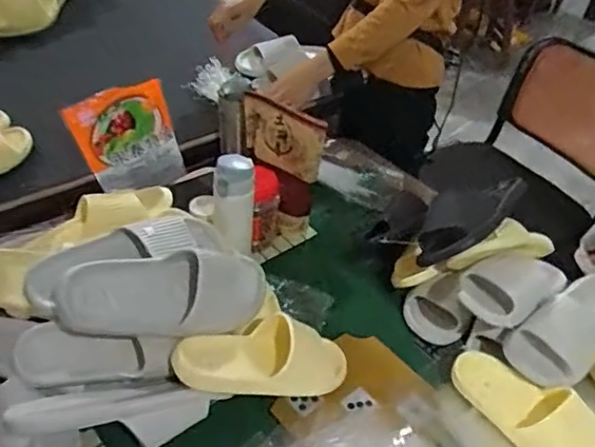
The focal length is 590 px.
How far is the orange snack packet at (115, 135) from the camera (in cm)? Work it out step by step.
Edges: (108, 88), (137, 189)
True span ~ 18.4 cm
Apparent span = sqrt((137 - 108)**2 + (189 - 88)**2) = 105 px
Depth = focal length * true span / apparent span = 590 * 18.4 / 105 = 103.4 cm
